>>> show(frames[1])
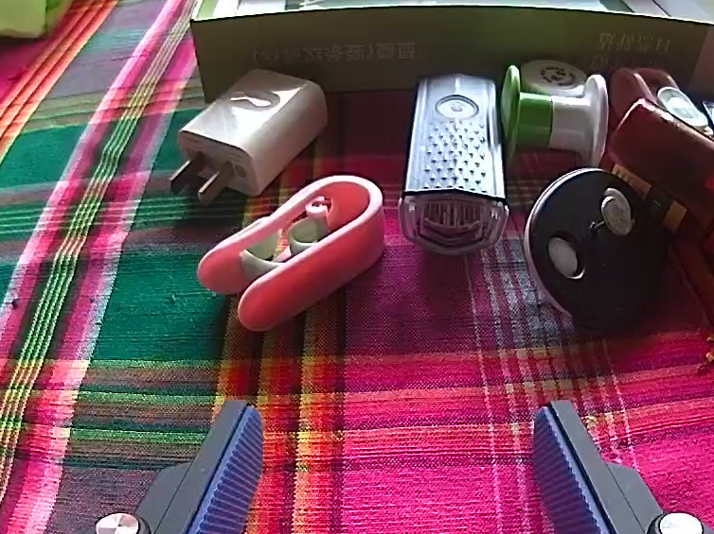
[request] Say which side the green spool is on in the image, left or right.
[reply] Right.
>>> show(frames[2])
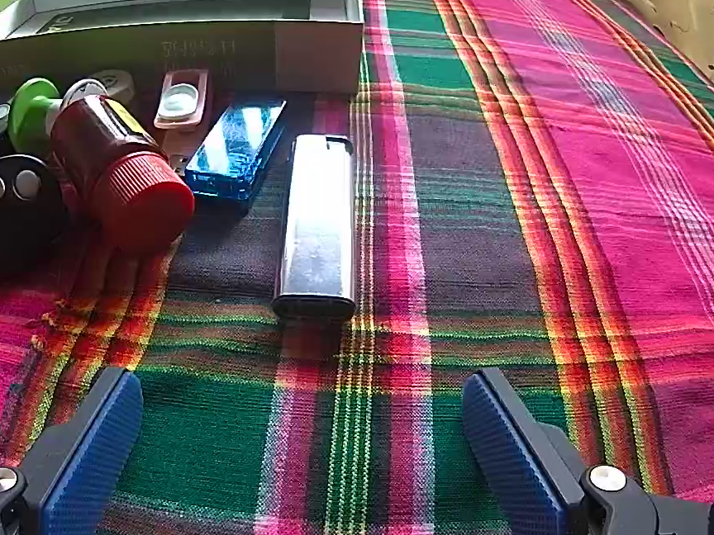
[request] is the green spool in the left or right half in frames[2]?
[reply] Left.
